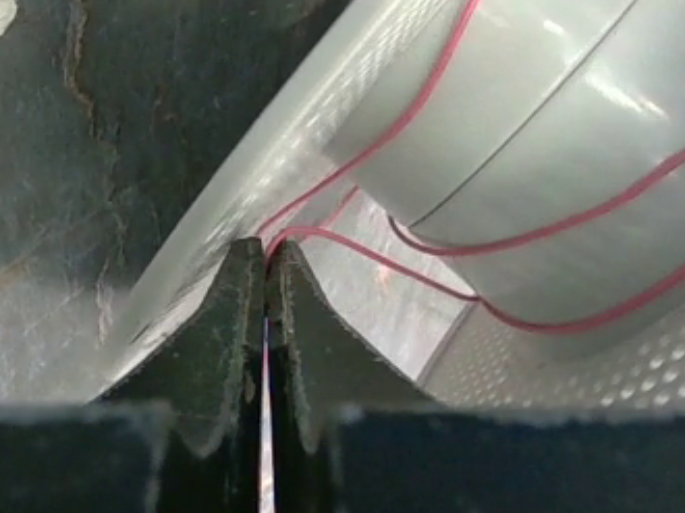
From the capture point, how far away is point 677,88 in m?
0.181

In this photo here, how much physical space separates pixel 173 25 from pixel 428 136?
6.6 centimetres

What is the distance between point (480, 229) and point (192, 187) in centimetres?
7.0

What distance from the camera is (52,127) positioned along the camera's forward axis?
0.459ft

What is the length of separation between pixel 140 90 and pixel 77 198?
0.081 feet

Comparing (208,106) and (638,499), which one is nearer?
(638,499)

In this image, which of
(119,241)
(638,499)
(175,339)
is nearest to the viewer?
(638,499)

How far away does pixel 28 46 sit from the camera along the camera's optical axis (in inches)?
4.90

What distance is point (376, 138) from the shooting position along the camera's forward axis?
0.624ft

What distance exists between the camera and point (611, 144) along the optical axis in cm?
18.4

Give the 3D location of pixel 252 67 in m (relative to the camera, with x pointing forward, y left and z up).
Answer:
(0.190, 0.022, 0.045)

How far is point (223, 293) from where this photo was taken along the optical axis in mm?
116

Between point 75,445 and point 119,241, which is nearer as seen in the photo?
point 75,445

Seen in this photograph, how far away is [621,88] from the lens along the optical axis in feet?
0.594

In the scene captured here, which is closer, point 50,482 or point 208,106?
point 50,482

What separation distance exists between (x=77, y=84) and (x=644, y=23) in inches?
4.80

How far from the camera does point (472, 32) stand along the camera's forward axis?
0.179 meters

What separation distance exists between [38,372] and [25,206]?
0.048 metres

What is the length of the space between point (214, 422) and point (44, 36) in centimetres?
8.2

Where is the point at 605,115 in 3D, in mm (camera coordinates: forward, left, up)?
(183, -58, 32)

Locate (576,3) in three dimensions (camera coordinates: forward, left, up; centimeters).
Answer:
(17.7, -5.1, 5.6)

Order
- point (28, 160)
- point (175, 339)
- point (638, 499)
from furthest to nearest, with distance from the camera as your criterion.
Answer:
1. point (28, 160)
2. point (175, 339)
3. point (638, 499)

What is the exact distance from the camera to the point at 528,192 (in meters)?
0.191
